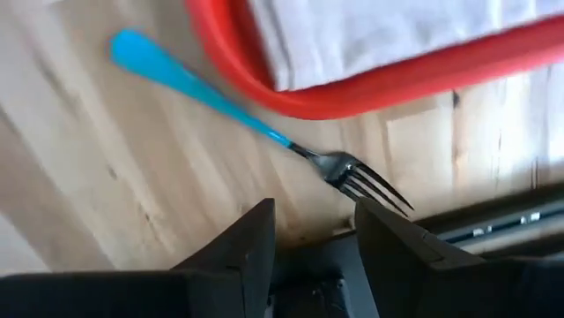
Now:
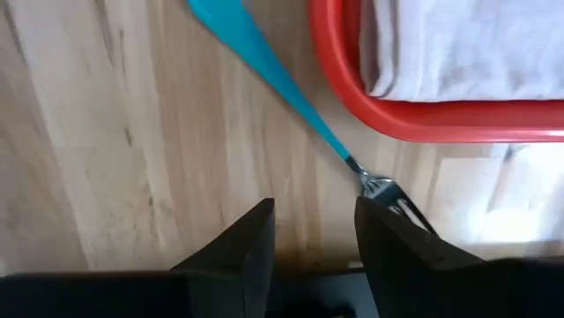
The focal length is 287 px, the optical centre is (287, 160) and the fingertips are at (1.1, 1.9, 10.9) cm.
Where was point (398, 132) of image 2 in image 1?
[323, 114]
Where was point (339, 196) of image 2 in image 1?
[301, 178]
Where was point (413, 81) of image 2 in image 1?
[312, 68]
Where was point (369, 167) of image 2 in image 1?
[318, 147]
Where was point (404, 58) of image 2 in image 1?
[293, 52]
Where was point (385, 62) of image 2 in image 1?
[277, 61]
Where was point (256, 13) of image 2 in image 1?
[170, 48]
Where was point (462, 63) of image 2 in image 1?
[360, 34]
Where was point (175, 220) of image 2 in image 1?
[172, 228]
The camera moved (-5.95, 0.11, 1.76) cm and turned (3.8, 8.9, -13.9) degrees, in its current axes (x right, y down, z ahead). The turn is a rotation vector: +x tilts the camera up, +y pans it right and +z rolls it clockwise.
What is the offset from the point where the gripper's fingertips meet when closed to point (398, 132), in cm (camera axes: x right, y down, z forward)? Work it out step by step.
In image 1: (323, 114)
Lens distortion: small
Corrected for the turn = (323, 114) rotated by (-3.8, -8.9, 13.9) degrees = (286, 138)
Parallax in x = 286 − 398 = -112 px
Pixels from centre = 286 − 287 = -1 px
Depth = (focal length × move right − pixels from centre × move ahead) ÷ parallax = (287 × (-5.95) − (-1) × 1.76) ÷ (-112) = (-1707.65 − (-1.76)) ÷ (-112) = -1705.89 ÷ (-112) = 15.2 cm
Right of the camera = (x − centre x) × depth ÷ focal length = (398 − 287) × 15.2 ÷ 287 = 5.9 cm
Down from the camera = (y − centre y) × depth ÷ focal length = (132 − 160) × 15.2 ÷ 287 = -1.5 cm
From the fingertips = (right, down, depth) − fingertips = (5.9, -1.5, 15.2) − (1.1, 1.9, 10.9) = (4.8, -3.4, 4.3) cm
Between the fingers? no
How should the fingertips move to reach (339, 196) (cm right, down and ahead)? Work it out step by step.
In image 1: (301, 178)
Lens distortion: small
Corrected for the turn = (301, 178) rotated by (-3.8, -8.9, 13.9) degrees = (250, 195)
Parallax in x = 250 − 339 = -89 px
Pixels from centre = 250 − 287 = -37 px
Depth = (focal length × move right − pixels from centre × move ahead) ÷ parallax = (287 × (-5.95) − (-37) × 1.76) ÷ (-89) = (-1707.65 − (-65.12)) ÷ (-89) = -1642.53 ÷ (-89) = 18.5 cm
Right of the camera = (x − centre x) × depth ÷ focal length = (339 − 287) × 18.5 ÷ 287 = 3.4 cm
Down from the camera = (y − centre y) × depth ÷ focal length = (196 − 160) × 18.5 ÷ 287 = 2.3 cm
From the fingertips = (right, down, depth) − fingertips = (3.4, 2.3, 18.5) − (1.1, 1.9, 10.9) = (2.3, 0.4, 7.6) cm
Between the fingers? no
